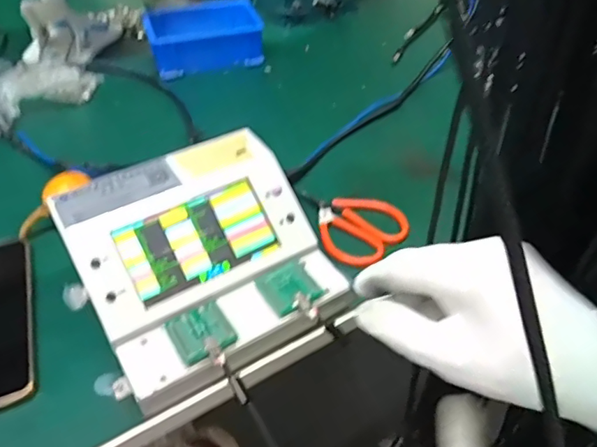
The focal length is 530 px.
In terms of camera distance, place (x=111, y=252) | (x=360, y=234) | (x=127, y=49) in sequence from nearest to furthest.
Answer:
(x=111, y=252), (x=360, y=234), (x=127, y=49)

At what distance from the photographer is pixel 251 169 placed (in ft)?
1.44

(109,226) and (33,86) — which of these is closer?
(109,226)

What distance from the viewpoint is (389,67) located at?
0.70m

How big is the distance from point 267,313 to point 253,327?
0.61 inches

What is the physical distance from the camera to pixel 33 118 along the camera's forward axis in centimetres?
64.4

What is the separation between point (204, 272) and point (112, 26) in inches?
21.04

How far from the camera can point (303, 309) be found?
1.293ft

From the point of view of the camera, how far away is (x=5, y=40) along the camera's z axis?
78.2cm

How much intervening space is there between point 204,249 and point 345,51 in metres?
0.46

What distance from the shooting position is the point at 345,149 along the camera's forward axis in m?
0.54

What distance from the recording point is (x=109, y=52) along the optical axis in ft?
2.48

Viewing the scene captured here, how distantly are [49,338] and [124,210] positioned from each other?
11.5 cm

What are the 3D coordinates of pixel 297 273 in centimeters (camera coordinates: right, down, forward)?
(0.0, 3.9, 41.9)

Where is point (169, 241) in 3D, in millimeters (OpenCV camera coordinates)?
(-96, 13, 408)

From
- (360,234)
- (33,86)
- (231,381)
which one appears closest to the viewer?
(231,381)

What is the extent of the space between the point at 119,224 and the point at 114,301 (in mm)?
56

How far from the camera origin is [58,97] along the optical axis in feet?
2.13

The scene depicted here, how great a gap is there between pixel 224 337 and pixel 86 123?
420mm

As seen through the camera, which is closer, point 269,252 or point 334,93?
point 269,252

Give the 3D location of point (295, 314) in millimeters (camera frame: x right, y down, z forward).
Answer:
(-2, 67, 393)

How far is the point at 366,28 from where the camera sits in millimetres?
804

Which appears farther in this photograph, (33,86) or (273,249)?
(33,86)
